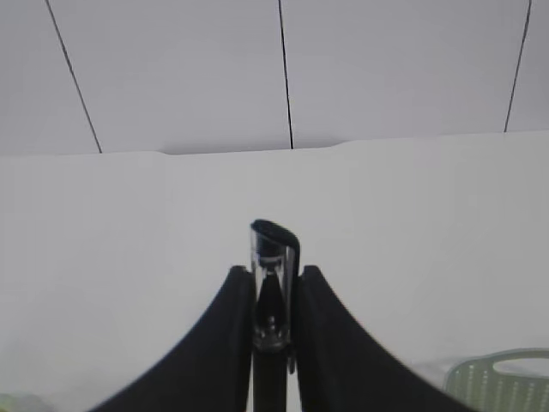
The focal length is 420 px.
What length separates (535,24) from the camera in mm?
674

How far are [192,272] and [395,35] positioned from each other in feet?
1.632

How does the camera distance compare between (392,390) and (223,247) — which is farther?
(223,247)

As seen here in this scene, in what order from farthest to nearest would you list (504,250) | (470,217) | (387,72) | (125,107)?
(125,107) > (387,72) > (470,217) > (504,250)

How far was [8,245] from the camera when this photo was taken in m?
0.642

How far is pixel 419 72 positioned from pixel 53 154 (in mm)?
752

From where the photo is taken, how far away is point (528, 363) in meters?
0.305

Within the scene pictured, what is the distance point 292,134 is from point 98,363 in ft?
1.718

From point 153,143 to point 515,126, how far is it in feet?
2.278

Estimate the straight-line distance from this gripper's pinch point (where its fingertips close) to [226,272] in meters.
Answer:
0.431

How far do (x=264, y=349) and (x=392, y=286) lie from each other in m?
0.413

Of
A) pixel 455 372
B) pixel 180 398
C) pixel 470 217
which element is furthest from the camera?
pixel 470 217

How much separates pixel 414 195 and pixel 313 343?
1.958 feet

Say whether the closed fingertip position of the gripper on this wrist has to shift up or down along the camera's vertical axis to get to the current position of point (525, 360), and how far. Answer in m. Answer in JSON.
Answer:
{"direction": "down", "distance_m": 0.097}

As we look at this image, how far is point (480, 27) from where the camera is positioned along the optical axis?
68.3cm

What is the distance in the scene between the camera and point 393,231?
575mm

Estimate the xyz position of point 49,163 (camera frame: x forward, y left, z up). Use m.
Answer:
(0.880, 0.470, 0.054)

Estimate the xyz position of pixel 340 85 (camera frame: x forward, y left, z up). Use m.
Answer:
(0.755, -0.114, 0.187)

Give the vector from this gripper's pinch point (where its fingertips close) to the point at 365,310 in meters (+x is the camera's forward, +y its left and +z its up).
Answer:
(0.342, -0.099, -0.107)

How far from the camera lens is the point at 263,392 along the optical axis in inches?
4.30

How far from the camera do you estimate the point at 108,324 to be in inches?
19.11

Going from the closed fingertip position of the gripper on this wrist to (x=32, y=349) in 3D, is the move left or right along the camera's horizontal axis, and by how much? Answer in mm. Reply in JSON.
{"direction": "left", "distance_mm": 266}

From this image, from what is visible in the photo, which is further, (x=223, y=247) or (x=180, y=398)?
(x=223, y=247)

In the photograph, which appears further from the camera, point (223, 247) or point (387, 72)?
point (387, 72)

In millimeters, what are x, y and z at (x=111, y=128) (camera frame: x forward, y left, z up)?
(853, 333, 124)

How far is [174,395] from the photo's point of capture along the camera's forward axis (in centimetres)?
6.3

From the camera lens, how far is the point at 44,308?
0.518 m
